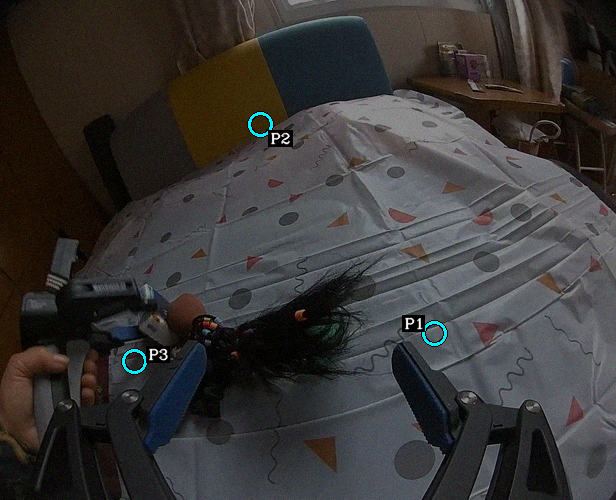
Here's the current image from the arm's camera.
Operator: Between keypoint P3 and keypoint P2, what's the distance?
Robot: ~787 mm
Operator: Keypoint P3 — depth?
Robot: ~258 mm
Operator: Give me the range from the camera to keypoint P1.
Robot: ~194 mm
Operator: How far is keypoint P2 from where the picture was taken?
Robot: ~789 mm
